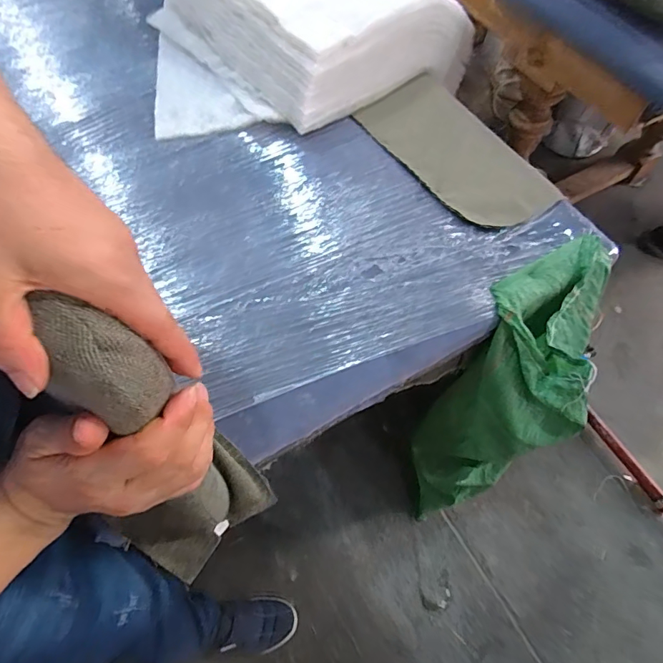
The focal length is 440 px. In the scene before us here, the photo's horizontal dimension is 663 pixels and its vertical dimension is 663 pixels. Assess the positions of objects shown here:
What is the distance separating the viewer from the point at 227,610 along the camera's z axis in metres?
0.971

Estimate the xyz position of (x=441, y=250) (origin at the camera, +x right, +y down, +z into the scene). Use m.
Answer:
(0.185, -0.134, 0.745)

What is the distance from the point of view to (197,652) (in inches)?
35.17

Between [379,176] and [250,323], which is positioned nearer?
[250,323]

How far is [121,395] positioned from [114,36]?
3.707 ft

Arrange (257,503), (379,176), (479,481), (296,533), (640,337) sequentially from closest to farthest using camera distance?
(257,503), (379,176), (479,481), (296,533), (640,337)

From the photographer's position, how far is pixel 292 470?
1.186 metres

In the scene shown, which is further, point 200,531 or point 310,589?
point 310,589

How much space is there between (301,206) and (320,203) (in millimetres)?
35

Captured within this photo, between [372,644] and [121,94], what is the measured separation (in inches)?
51.20

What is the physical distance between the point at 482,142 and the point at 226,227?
532mm

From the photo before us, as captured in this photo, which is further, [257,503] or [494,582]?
[494,582]

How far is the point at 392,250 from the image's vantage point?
74.3 centimetres

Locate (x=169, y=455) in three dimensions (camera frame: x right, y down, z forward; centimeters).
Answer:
(-10.1, 7.8, 27.7)

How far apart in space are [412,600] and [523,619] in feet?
0.864

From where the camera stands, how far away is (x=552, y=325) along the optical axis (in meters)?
0.718

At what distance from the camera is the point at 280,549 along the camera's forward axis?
1076 mm

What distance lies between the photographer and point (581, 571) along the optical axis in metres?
1.055

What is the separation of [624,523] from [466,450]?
585 millimetres

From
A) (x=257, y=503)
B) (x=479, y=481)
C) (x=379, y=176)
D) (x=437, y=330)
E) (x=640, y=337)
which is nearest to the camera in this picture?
(x=257, y=503)

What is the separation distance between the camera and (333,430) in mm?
1230

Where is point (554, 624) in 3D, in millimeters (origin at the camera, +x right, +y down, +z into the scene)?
(526, 691, 995)

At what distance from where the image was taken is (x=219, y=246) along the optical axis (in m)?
0.756
